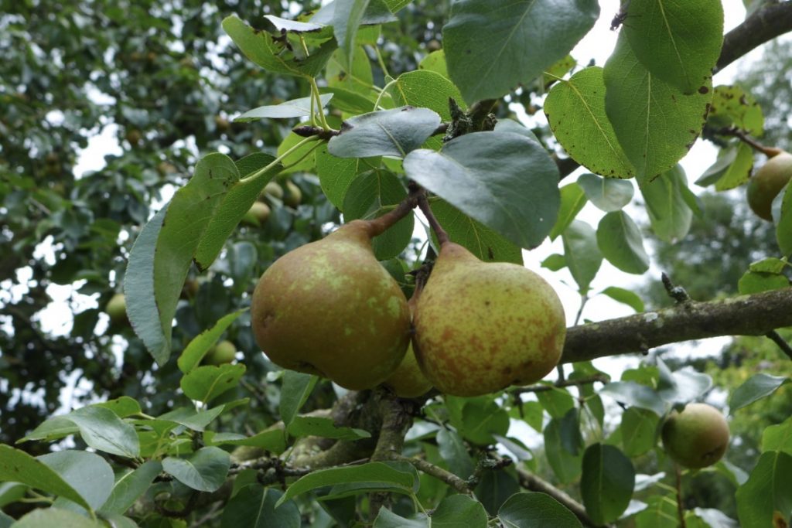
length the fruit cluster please 0.133 m
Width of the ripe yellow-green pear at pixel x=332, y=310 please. 0.069 m
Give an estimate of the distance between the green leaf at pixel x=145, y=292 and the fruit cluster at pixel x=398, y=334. 0.118 m
